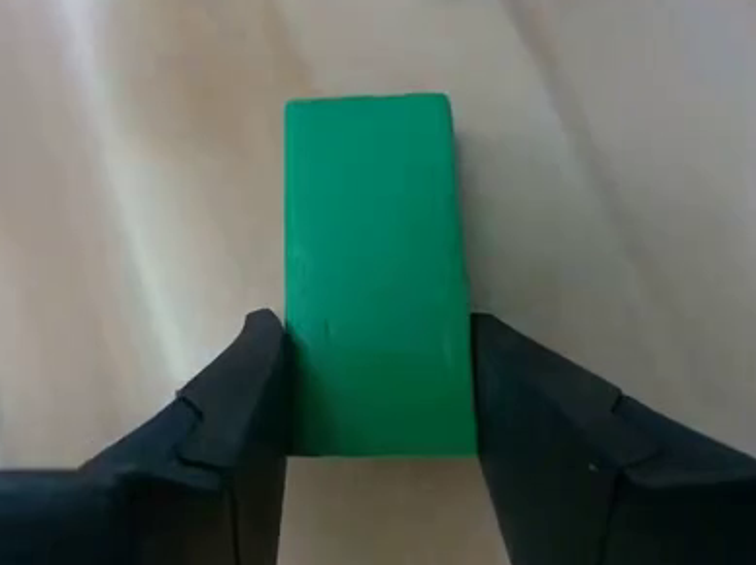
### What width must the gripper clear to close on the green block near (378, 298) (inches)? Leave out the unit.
1.1

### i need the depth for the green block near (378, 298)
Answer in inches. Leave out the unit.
3.8

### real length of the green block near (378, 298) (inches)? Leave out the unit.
2.3

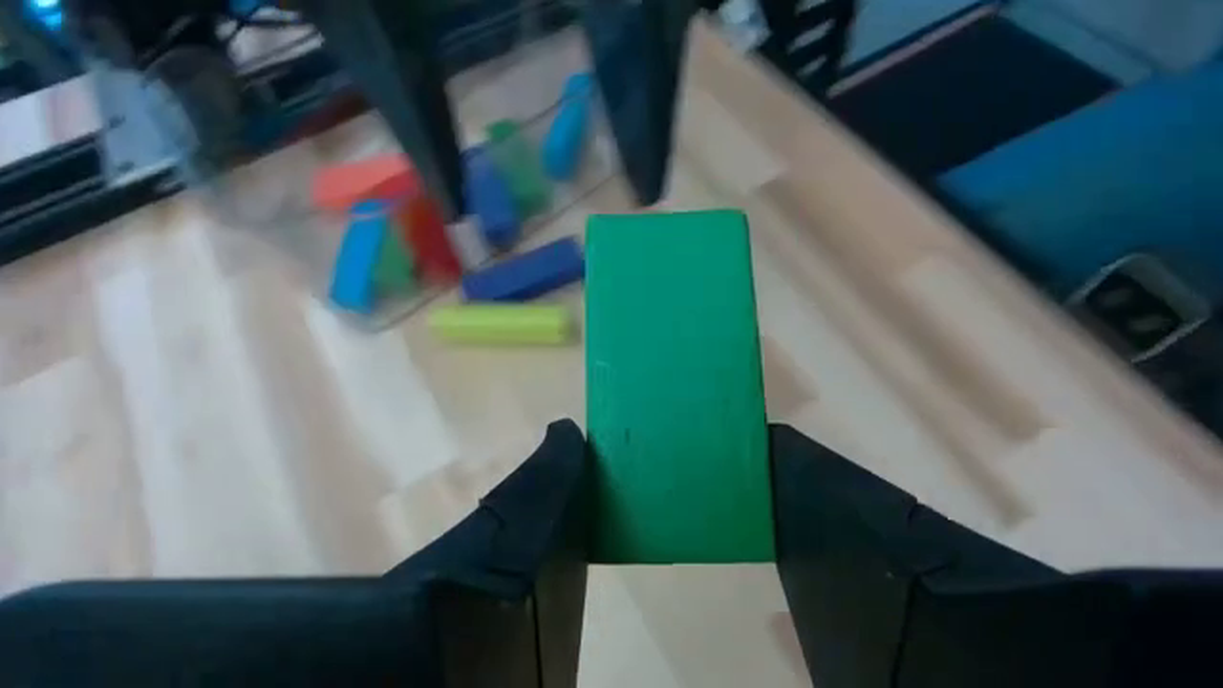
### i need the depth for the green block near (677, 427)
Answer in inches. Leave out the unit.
3.9

